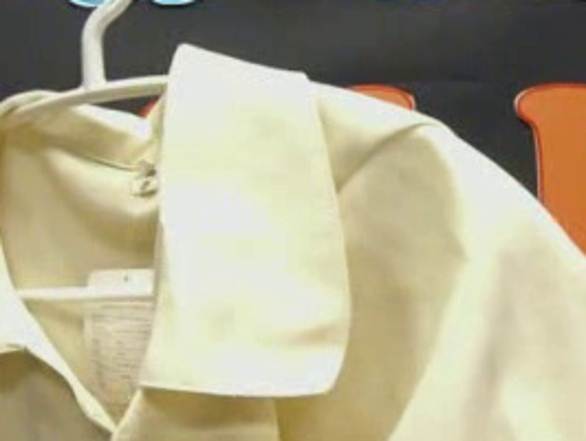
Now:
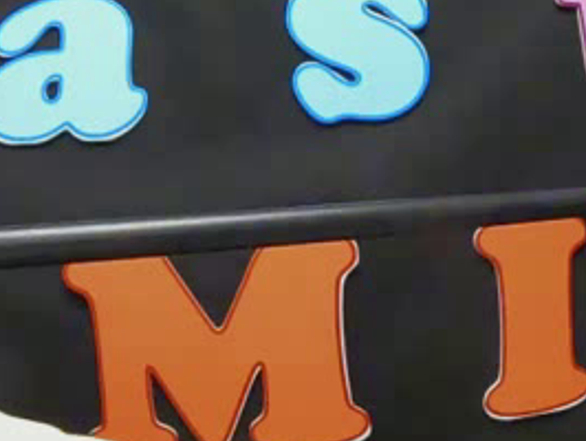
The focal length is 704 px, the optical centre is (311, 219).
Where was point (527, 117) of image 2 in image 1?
[560, 4]
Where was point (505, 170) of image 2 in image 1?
[542, 47]
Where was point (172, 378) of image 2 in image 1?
hidden
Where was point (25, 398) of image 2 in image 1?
hidden
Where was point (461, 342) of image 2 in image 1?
hidden
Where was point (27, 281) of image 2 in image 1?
hidden
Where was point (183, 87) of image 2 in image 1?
out of view
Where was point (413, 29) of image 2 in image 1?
out of view
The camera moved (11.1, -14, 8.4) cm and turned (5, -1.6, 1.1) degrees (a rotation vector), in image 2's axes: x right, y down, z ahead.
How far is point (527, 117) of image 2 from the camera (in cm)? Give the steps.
Match in image 1: (560, 4)
Lens distortion: too large to triangulate
Depth ≈ 94.2 cm
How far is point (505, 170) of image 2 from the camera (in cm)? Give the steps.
Match in image 1: (542, 47)
Lens distortion: too large to triangulate
Depth ≈ 92.8 cm
